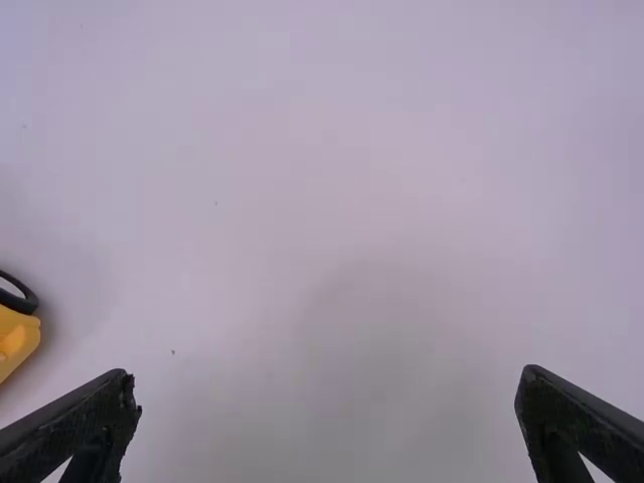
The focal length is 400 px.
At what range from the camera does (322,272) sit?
6.58 inches

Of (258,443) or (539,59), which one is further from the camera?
(539,59)

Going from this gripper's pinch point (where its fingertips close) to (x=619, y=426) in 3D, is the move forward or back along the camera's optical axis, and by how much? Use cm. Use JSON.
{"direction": "back", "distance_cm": 3.1}

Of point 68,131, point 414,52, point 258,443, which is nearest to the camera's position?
point 258,443

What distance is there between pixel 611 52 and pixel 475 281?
0.161 meters

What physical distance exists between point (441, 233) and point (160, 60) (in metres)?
0.155

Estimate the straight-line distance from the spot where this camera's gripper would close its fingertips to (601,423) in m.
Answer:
0.055

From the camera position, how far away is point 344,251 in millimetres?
171

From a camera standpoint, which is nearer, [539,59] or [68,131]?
[68,131]

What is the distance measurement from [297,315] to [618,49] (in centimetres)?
23.1

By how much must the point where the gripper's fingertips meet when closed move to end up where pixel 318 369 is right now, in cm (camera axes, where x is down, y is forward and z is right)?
(1.4, 6.1, -0.3)

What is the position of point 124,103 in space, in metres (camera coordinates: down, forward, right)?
(-0.066, 0.179, -0.091)

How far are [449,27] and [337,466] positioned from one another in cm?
22.0

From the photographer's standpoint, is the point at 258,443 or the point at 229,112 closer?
the point at 258,443

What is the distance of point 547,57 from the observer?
0.212 m

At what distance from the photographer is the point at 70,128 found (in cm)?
17.4

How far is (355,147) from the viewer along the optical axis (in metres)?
0.185

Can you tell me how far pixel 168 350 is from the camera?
0.501 feet

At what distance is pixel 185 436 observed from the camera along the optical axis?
0.145 metres

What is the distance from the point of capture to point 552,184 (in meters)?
0.190

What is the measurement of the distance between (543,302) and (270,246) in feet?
0.403

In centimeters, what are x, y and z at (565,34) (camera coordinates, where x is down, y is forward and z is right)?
(-11.8, 21.8, 13.5)

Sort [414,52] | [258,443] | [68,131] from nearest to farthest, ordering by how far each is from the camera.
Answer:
[258,443] < [68,131] < [414,52]

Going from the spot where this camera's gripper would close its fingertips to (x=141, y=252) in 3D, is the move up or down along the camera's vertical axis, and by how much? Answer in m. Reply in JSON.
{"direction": "up", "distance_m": 0.032}

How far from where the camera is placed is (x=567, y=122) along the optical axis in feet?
0.661

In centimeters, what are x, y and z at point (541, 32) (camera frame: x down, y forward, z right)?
(-11.9, 21.7, 12.1)

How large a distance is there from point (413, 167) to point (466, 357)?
0.088 meters
